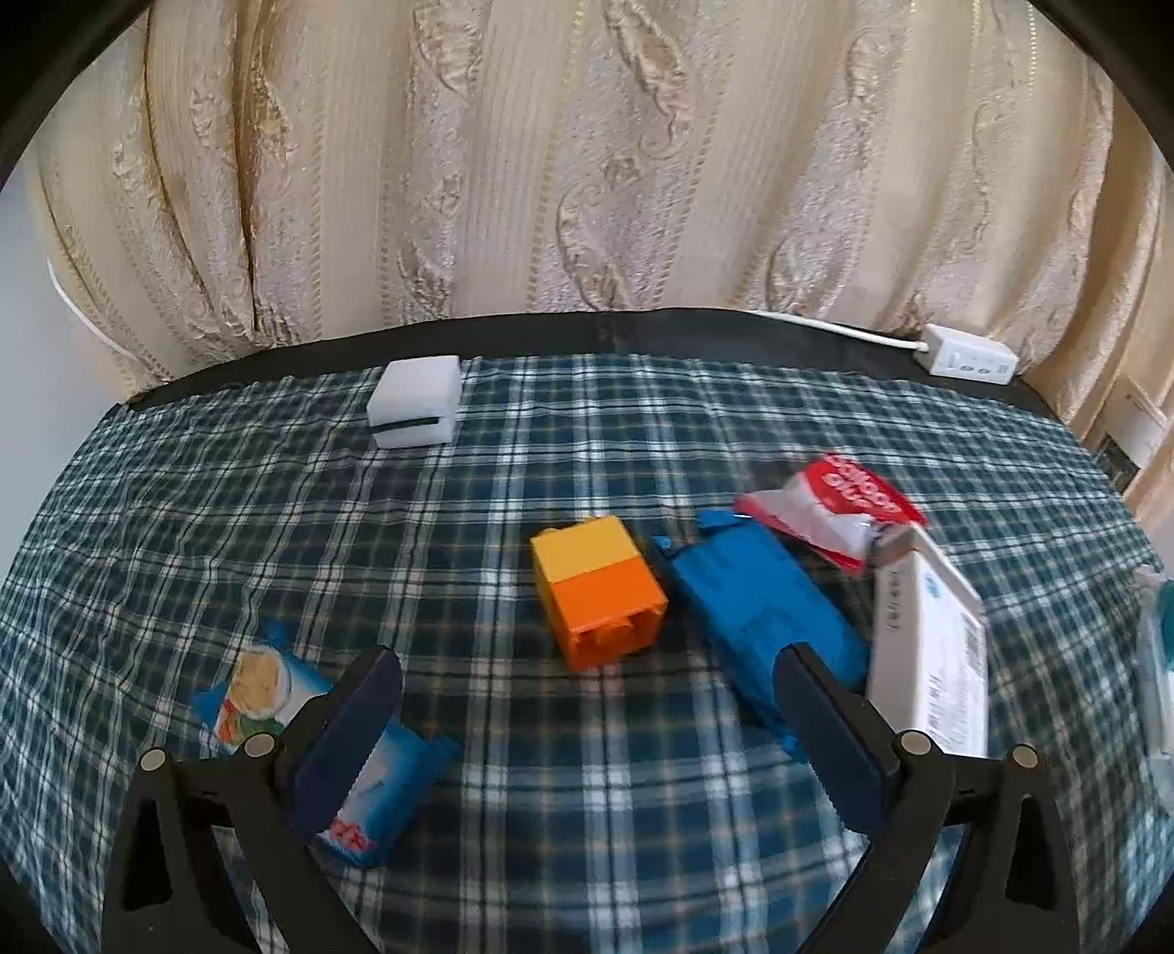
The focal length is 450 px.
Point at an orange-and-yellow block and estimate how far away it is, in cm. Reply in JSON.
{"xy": [599, 591], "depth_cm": 13.8}
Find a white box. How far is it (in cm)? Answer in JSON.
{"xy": [929, 646], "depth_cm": 11.1}
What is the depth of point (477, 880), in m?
0.100
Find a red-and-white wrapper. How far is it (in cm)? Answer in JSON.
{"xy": [833, 507], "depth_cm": 17.7}
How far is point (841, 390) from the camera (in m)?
0.291
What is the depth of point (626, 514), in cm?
20.1
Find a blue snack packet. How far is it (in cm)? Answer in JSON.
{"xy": [394, 776], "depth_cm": 10.4}
